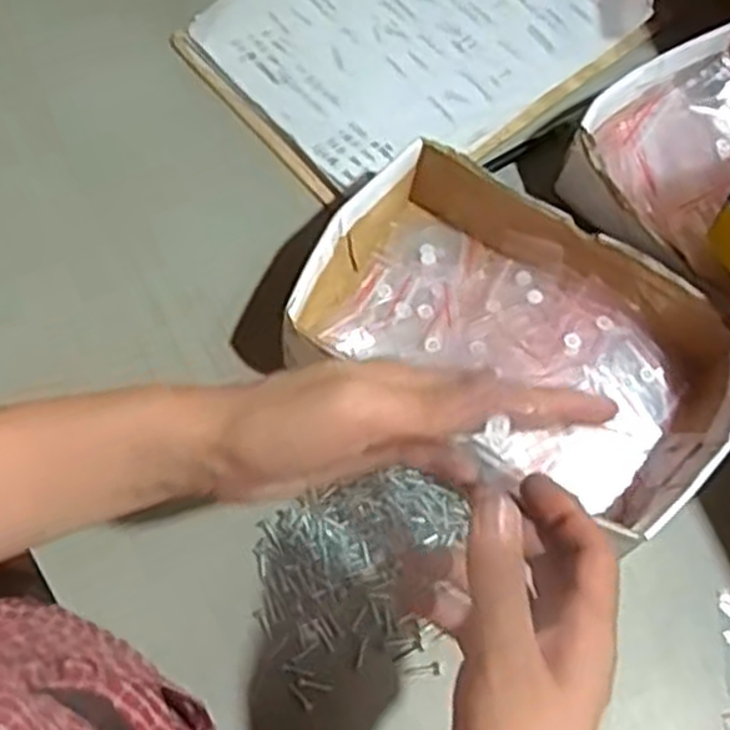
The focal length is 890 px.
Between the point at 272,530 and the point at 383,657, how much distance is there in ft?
0.314

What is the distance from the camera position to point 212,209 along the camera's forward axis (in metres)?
0.653

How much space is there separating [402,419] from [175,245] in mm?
358

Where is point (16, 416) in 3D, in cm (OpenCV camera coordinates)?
(-14.8, 2.2, 36.7)

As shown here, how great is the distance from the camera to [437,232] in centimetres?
60.0

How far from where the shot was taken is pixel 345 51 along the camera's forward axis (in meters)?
0.655

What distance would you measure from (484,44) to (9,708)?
562 millimetres

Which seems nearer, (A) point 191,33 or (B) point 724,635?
(B) point 724,635

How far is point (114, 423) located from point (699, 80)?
1.573ft

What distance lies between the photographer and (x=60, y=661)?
1.308 ft

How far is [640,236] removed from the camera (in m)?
0.559

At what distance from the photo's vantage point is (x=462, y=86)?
65.0 centimetres

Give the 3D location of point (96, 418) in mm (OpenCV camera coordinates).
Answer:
(-111, 22, 360)

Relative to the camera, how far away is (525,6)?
0.684 m

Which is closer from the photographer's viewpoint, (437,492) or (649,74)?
(437,492)

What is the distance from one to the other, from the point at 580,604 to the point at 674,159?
36.8 centimetres

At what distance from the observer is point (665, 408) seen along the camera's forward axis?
0.553 meters

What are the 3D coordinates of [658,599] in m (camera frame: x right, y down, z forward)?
(0.172, 0.138, 0.529)

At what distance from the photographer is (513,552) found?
348 mm

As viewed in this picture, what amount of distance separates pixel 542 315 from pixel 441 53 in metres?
0.227
